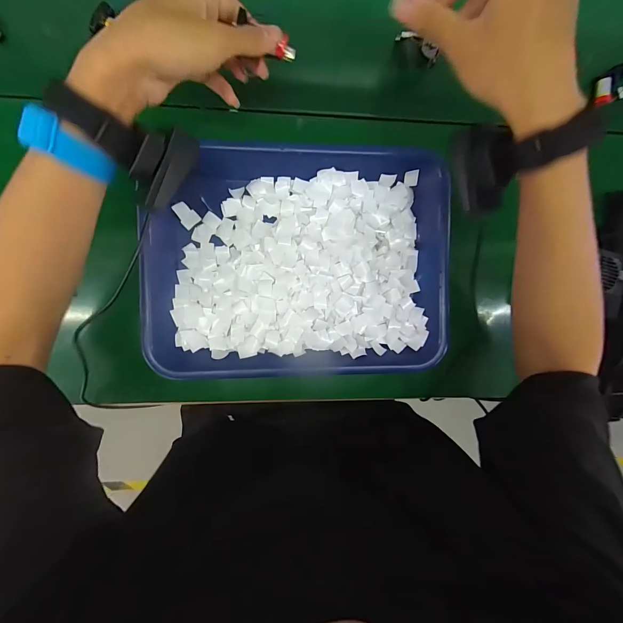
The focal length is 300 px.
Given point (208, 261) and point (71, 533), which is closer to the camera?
point (71, 533)

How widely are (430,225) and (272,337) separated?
0.741 ft

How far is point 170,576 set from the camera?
23.6cm

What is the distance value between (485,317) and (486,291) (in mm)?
34

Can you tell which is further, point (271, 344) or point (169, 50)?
point (271, 344)

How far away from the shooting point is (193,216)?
34.5 cm

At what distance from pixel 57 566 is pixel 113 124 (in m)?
0.291

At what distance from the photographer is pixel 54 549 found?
18.4 centimetres

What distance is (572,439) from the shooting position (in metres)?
0.231

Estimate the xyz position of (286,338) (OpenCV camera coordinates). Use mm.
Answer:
(-29, 31, 348)

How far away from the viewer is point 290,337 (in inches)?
13.69

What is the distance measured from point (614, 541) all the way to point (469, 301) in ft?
0.932

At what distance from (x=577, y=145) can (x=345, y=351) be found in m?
0.260

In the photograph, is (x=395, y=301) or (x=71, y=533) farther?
(x=395, y=301)

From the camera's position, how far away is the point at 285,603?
25.2cm

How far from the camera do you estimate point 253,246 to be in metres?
0.347

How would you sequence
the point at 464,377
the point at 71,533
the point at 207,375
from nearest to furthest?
the point at 71,533 < the point at 207,375 < the point at 464,377

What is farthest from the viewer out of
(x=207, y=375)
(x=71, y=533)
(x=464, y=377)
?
(x=464, y=377)

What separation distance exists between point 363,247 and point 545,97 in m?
0.194

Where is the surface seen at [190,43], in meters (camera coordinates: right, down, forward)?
(-0.087, -0.191, 0.214)

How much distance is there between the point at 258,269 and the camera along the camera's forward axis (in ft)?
1.131

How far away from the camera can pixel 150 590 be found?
22.0 cm

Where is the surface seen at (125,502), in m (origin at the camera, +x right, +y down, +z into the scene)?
(-0.160, 0.164, 0.257)
